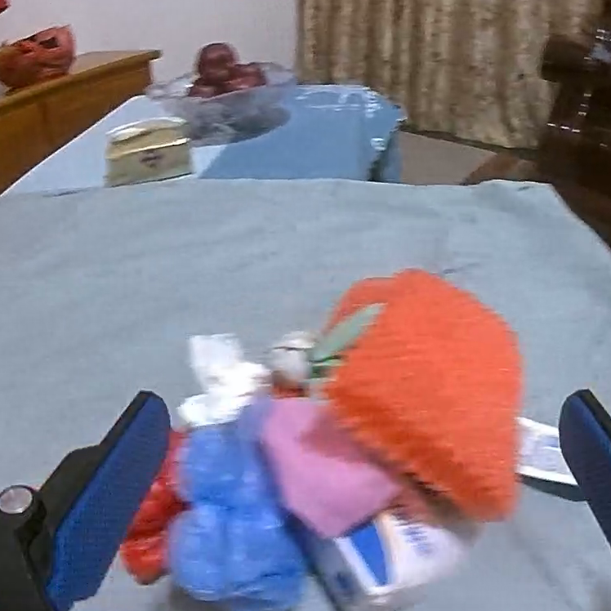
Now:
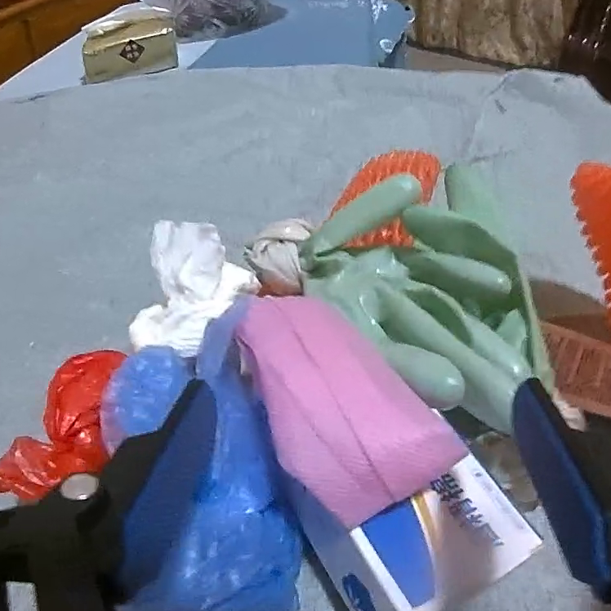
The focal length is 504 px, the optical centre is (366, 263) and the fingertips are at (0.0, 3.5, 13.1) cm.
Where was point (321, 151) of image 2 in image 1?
[320, 262]
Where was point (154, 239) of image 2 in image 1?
[190, 347]
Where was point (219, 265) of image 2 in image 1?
[241, 362]
